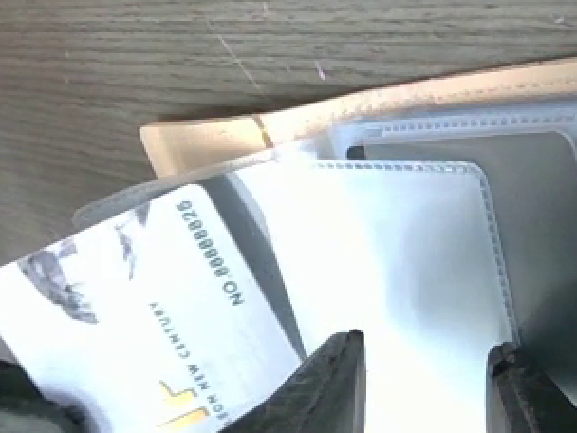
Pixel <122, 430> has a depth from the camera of 0.188 m.
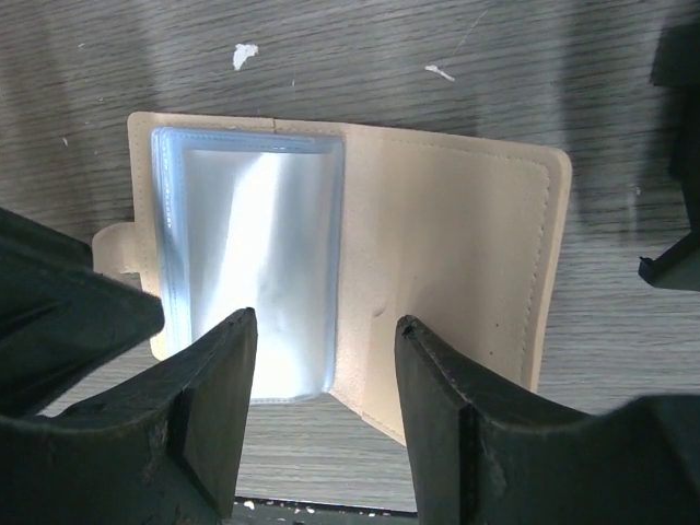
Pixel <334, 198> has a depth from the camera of 0.154 m.
